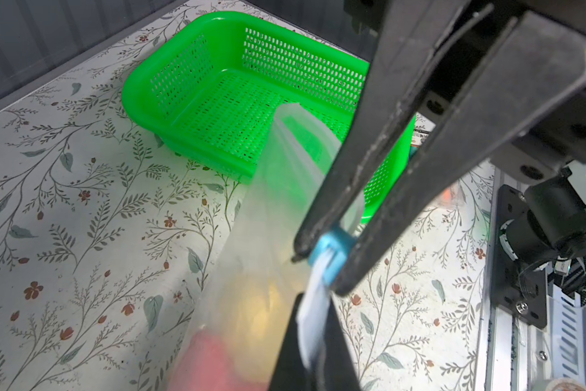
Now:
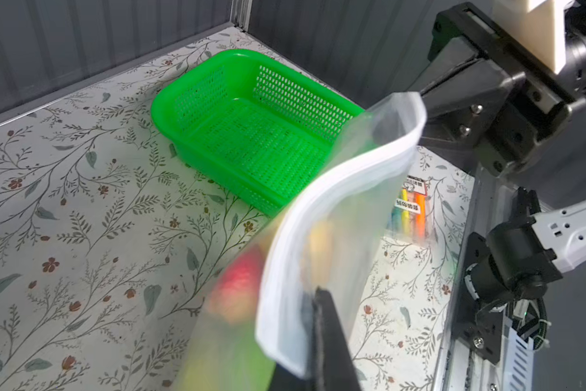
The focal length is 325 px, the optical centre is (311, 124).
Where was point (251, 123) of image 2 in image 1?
[244, 96]
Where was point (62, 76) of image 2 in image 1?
[22, 71]
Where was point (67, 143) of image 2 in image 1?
[36, 147]
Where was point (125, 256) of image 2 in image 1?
[118, 267]
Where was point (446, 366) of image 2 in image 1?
[489, 338]
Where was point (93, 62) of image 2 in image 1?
[56, 50]
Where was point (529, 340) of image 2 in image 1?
[575, 296]
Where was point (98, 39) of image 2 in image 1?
[55, 21]
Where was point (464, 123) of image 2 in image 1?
moved
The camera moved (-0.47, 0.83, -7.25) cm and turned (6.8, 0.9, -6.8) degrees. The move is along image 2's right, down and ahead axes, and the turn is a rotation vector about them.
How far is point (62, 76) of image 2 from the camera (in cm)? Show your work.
Match in image 1: (22, 71)
Lens distortion: small
Corrected for the turn = (22, 71) rotated by (-6.8, -0.9, 6.8) degrees = (24, 76)
Disparity in x = 24 - 62 = -38 px
Pixels from centre = 24 - 311 = -287 px
Depth = (focal length · move right - pixels from centre · move ahead) / disparity = (325 · (-0.47) - (-287) · (-7.25)) / (-38) = (-152.75 - 2080.75) / (-38) = -2233.5 / (-38) = 58.8 cm
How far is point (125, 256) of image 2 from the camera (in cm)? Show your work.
Match in image 1: (118, 267)
Lens distortion: small, but non-square pixels can throw off triangulation
Depth by eye ≈ 42.1 cm
